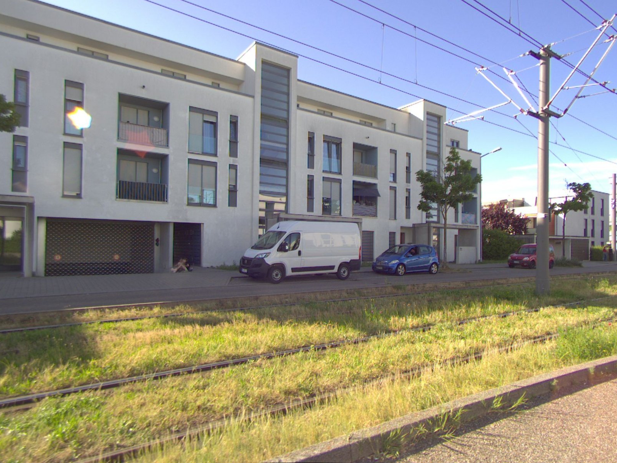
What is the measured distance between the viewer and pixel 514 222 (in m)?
46.5

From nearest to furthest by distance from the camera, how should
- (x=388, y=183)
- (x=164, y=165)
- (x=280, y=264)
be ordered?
(x=280, y=264), (x=164, y=165), (x=388, y=183)

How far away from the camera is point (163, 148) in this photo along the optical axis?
20091 millimetres

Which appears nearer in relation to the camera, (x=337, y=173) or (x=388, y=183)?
(x=337, y=173)

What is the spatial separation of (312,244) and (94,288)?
8180 millimetres

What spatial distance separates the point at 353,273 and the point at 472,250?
16868mm

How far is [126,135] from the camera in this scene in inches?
756

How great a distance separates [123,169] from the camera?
66.7 feet

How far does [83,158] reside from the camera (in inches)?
709

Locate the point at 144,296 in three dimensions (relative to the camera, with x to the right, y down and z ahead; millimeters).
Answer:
(-4051, 1546, 9317)

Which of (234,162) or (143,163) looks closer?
(143,163)

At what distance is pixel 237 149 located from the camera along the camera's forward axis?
22510 mm

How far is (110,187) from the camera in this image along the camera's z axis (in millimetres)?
18627

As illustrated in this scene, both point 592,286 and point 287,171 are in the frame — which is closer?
point 592,286

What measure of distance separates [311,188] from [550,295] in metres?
17.2

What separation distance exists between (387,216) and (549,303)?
67.8 ft

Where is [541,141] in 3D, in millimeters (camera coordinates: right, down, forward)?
(6945, -2591, 11449)

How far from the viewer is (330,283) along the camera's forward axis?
12665 millimetres

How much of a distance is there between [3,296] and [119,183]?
34.7 ft

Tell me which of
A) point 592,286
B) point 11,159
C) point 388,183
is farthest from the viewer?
point 388,183

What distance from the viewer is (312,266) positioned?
1607 cm

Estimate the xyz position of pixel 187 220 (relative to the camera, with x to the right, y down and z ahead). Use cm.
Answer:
(-738, -64, 2312)

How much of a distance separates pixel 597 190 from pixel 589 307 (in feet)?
188
